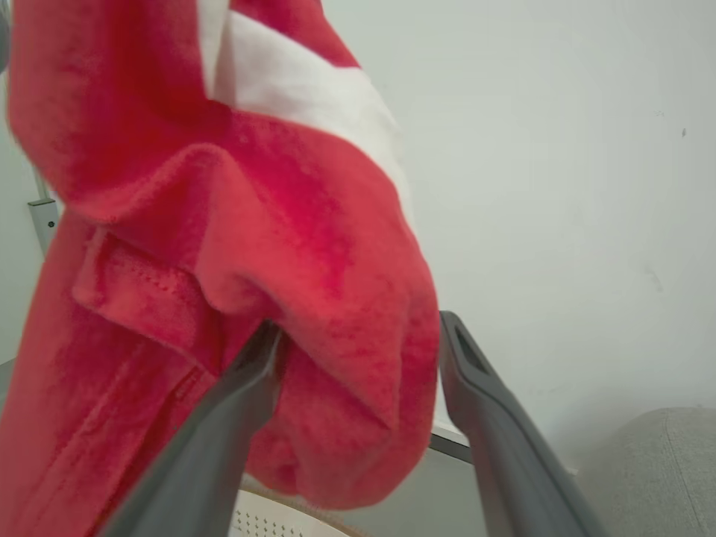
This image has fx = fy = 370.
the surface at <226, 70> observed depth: 9 centimeters
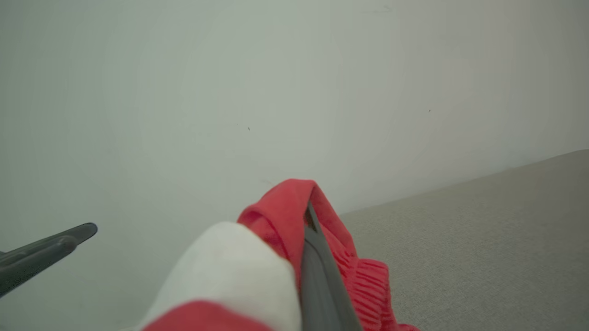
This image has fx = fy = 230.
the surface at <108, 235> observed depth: 61 centimeters
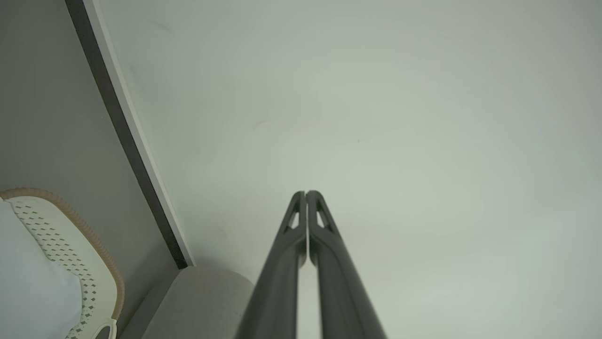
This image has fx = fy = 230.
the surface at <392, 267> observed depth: 79 centimeters
